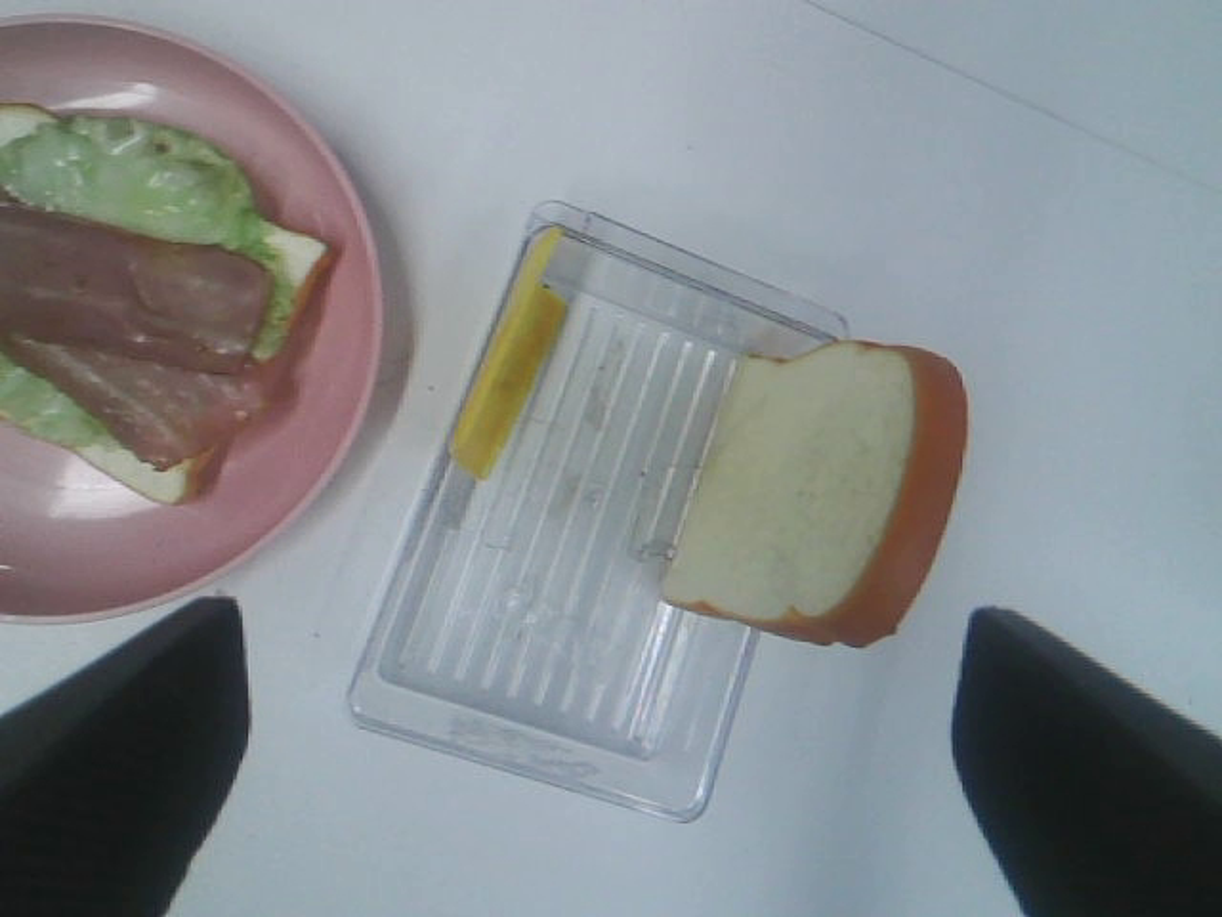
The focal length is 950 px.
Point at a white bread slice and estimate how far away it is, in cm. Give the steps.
Pixel: (829, 478)
Edges: (778, 632), (873, 344)
Span in the image = √((873 - 778)² + (632 - 344)²) = 303 px
True span ≈ 9.7 cm
Distance = focal length × true span / span in the image = 950 × 9.7 / 303 = 30.4 cm
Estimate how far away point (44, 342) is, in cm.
32.0
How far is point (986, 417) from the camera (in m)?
0.43
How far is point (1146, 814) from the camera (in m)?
0.09
